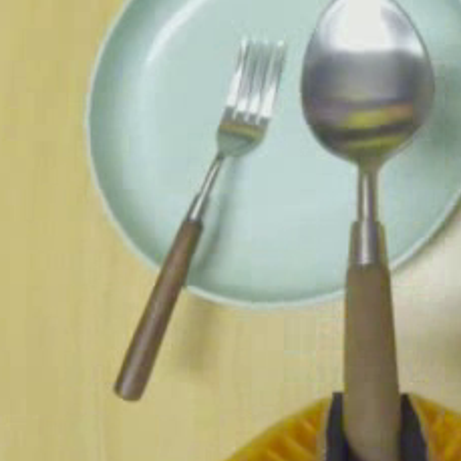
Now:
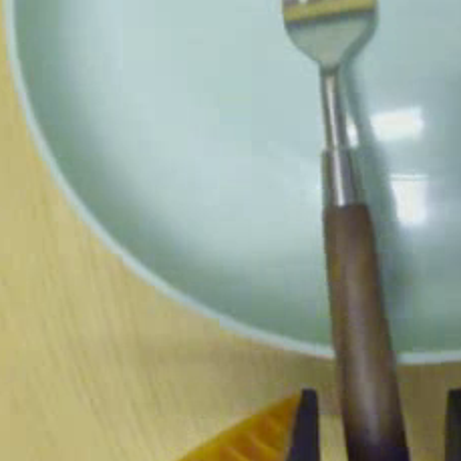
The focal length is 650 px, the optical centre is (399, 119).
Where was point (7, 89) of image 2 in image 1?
[84, 122]
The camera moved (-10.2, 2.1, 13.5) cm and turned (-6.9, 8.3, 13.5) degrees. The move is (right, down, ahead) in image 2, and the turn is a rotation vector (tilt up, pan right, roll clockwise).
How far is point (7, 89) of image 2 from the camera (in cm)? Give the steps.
Match in image 1: (84, 122)
Lens distortion: too large to triangulate
Estimated depth ≈ 16.9 cm
